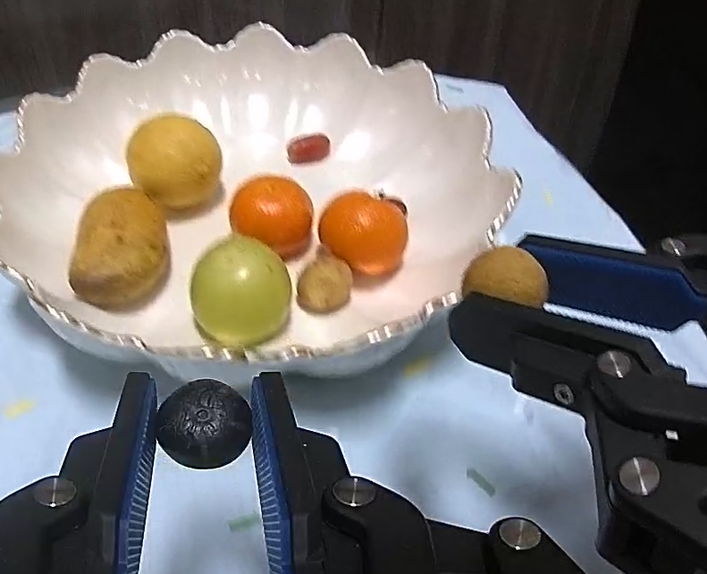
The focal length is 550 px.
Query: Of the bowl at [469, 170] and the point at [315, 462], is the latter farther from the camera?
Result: No
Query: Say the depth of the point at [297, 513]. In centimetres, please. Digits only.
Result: 7.8
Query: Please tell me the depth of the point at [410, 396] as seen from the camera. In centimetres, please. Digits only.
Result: 25.4
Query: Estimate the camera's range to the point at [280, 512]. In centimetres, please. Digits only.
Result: 7.9
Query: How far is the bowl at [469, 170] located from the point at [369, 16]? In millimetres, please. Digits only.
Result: 365
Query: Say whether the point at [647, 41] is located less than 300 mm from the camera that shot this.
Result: No
